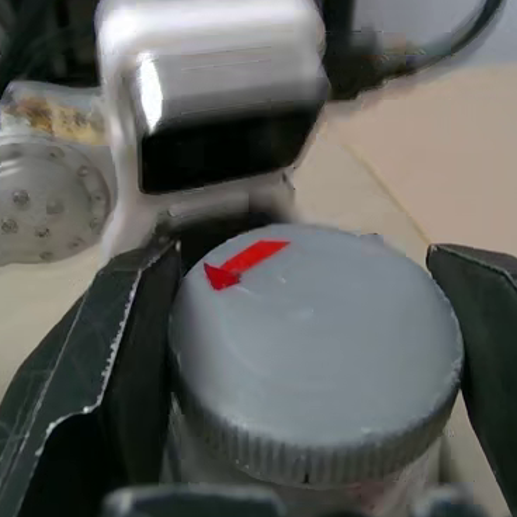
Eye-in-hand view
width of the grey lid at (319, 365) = 0.043 m
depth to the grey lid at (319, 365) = 0.080 m
